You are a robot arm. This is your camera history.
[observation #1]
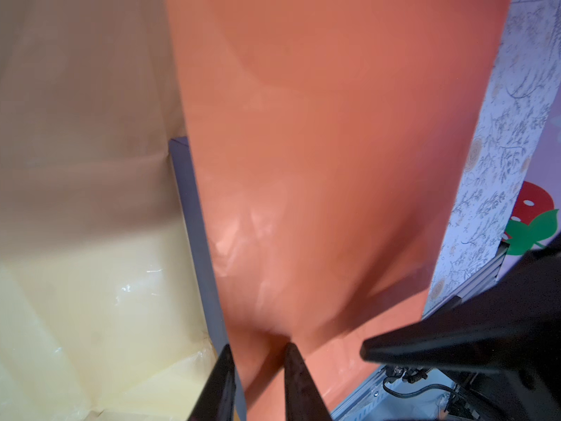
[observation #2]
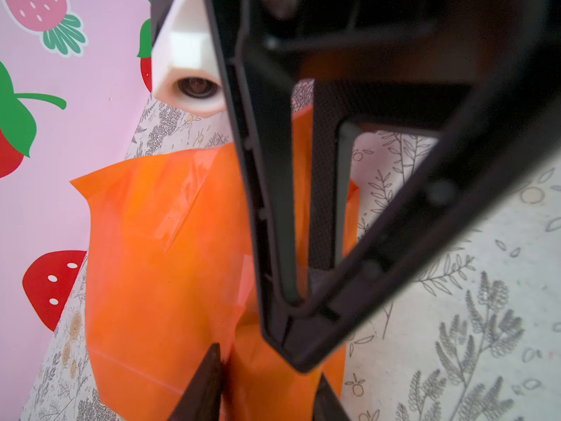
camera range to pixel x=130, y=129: 38.2 cm
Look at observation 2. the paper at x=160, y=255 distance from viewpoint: 11.7 cm
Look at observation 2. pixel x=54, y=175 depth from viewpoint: 31.5 cm
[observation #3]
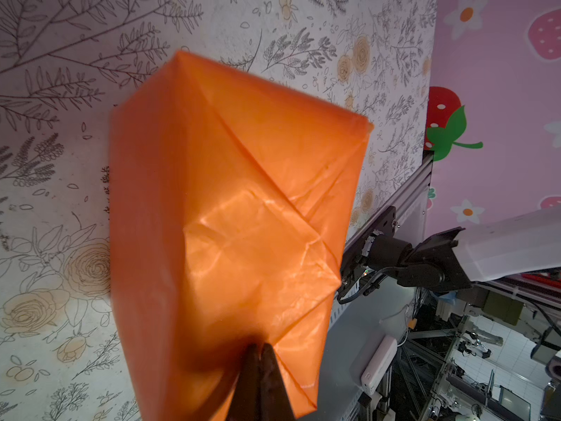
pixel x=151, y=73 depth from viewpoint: 15.2 cm
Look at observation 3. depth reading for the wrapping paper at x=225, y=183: 6.3 cm
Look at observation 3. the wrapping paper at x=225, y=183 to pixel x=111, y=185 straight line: 11.9 cm
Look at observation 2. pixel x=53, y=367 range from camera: 33.1 cm
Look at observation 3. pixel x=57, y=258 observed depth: 13.5 cm
